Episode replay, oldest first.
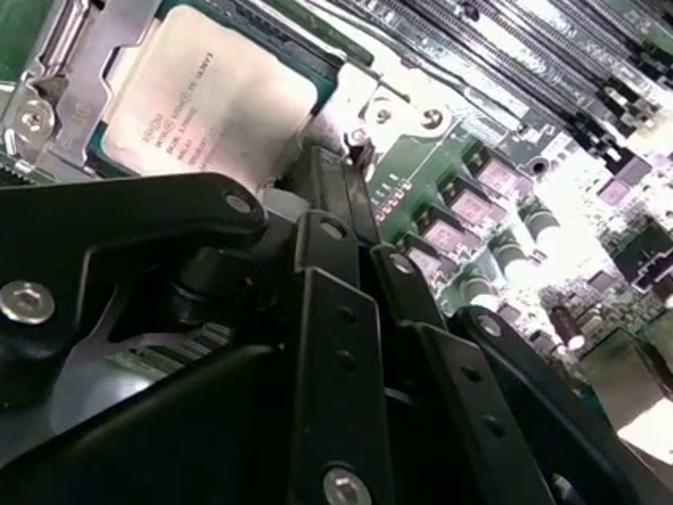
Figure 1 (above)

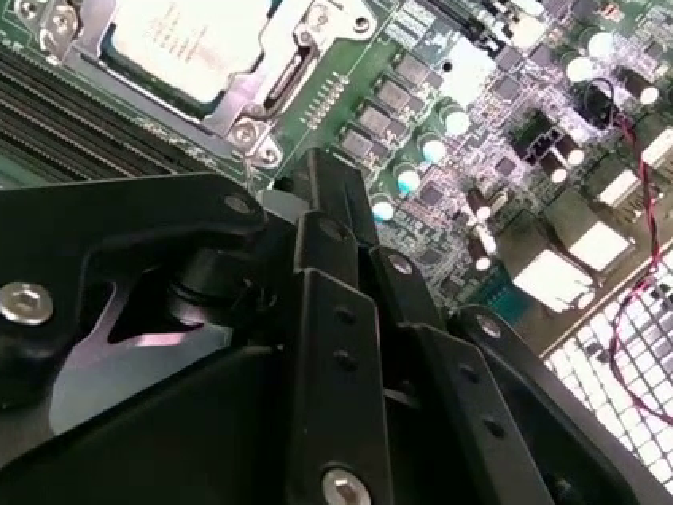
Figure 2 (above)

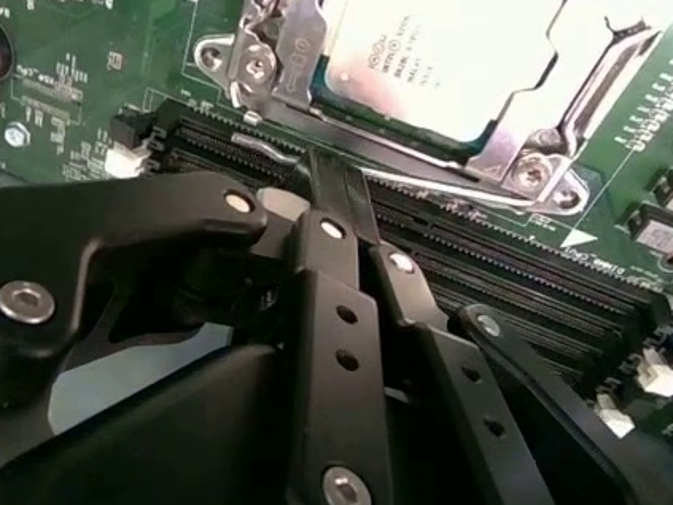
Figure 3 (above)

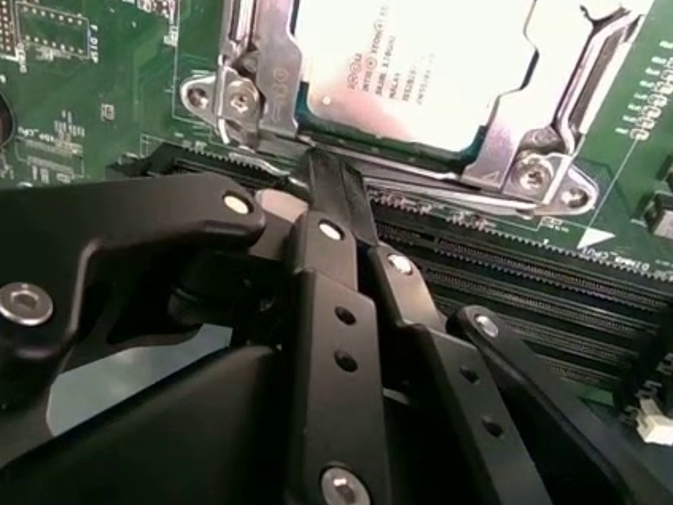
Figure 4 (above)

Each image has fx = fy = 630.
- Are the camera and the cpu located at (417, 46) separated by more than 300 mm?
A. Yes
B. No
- B
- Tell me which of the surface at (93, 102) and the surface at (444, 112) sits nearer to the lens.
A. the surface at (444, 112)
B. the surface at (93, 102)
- A
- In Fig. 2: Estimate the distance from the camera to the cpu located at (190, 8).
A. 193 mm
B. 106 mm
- A
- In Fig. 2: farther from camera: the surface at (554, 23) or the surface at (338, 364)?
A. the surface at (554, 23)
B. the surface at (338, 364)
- A
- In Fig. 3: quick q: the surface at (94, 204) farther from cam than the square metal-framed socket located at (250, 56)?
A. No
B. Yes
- A
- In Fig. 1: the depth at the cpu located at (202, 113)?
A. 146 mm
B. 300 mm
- A
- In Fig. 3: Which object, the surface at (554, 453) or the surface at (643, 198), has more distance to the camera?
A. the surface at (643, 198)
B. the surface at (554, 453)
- A
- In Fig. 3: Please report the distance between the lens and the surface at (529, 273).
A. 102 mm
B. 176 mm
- B
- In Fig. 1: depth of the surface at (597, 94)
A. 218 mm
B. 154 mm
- B
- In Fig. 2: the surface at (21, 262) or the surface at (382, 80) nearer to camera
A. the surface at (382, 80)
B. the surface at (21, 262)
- B
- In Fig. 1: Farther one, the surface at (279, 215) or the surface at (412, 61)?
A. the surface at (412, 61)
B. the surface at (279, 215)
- A
